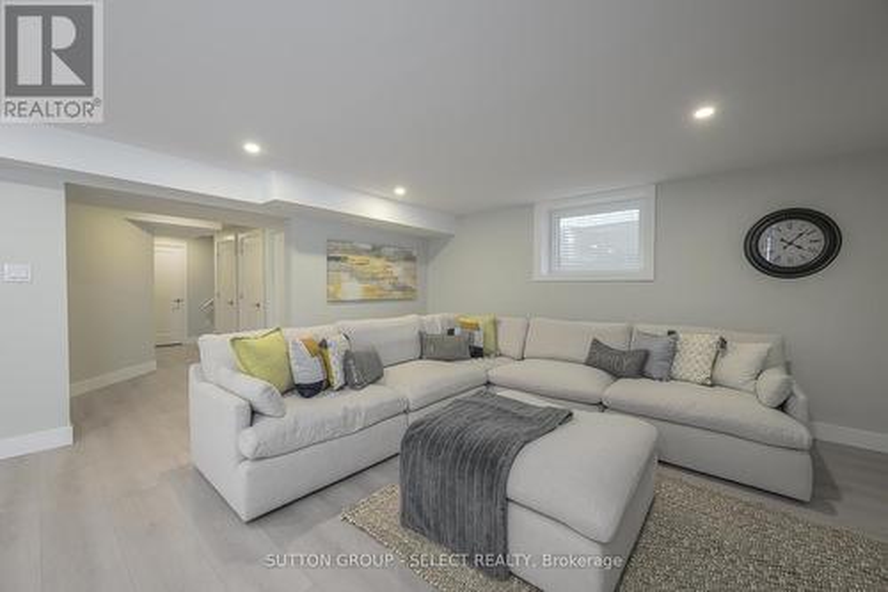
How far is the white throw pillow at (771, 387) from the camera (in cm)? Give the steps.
Endpoints: (775, 366), (775, 408)
Physical size ≈ 26.7 cm
Apparent size = 408 - 366 = 42 px
Focal length ≈ 360 px
Depth = focal length * physical size / apparent size = 360 * 26.7 / 42 = 228.9 cm
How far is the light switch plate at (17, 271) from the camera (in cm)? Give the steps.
Endpoints: (0, 272), (30, 272)
Physical size ≈ 21.4 cm
Apparent size = 30 - 0 = 30 px
Depth = focal length * physical size / apparent size = 360 * 21.4 / 30 = 256.8 cm
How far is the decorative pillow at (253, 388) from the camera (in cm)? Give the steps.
Endpoints: (217, 368), (284, 413)
Physical size ≈ 44.0 cm
Apparent size = sqrt((284 - 217)^2 + (413 - 368)^2) = 81 px
Depth = focal length * physical size / apparent size = 360 * 44.0 / 81 = 195.6 cm
